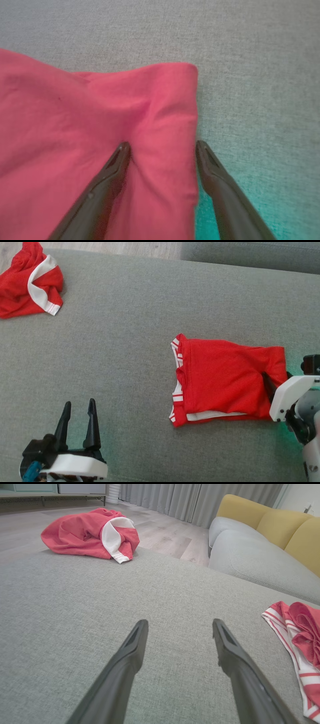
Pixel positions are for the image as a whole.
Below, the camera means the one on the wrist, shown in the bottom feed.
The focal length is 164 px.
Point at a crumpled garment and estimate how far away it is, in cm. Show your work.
Pixel: (89, 534)
Opposite edges: (48, 525), (139, 540)
Size in the image = sqrt((139 - 48)^2 + (540 - 525)^2) = 92 px
Physical size ≈ 17.7 cm
Distance from the camera = focal length * physical size / size in the image = 164 * 17.7 / 92 = 31.6 cm
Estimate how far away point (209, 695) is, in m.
0.153
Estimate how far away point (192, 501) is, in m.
3.148
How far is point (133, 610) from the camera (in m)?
0.211
